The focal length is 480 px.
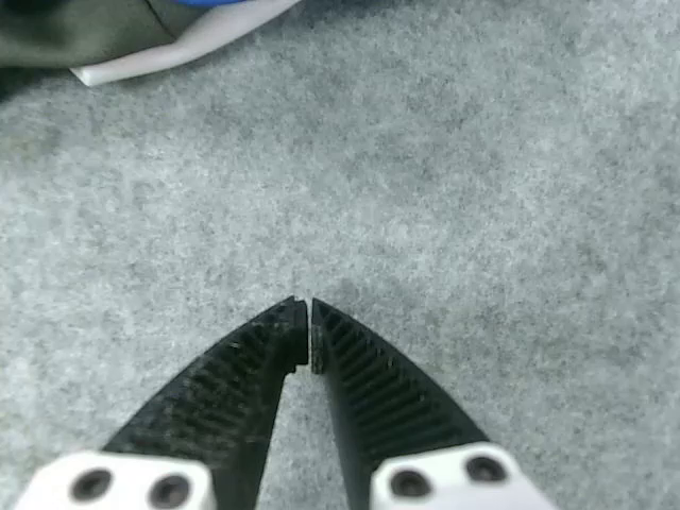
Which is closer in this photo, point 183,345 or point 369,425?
point 369,425

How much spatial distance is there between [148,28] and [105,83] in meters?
0.03

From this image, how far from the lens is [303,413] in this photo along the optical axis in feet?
0.44

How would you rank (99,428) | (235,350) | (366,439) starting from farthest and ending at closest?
(99,428) → (235,350) → (366,439)

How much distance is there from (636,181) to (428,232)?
0.06 meters

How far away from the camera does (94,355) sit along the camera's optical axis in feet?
0.44

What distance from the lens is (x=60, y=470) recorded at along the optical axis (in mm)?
74

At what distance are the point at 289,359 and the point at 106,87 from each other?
95mm

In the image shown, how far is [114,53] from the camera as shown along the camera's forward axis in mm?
130

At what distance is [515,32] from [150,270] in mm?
126

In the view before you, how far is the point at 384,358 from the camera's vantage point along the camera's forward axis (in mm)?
104

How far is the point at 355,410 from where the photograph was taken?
9.2 cm

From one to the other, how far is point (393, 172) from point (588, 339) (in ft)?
0.24

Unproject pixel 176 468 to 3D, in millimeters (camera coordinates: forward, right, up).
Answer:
(74, -24, -33)

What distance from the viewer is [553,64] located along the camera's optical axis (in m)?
0.14

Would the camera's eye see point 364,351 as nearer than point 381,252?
Yes

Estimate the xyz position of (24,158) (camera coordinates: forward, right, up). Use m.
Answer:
(0.139, -0.088, 0.026)

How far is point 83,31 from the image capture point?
0.12m

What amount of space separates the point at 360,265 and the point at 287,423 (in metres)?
0.05

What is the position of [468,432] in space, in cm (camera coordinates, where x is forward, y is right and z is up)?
(8.5, 2.4, -3.2)

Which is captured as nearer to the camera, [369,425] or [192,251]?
[369,425]

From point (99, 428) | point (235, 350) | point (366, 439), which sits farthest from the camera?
point (99, 428)

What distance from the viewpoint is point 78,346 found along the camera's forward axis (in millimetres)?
135
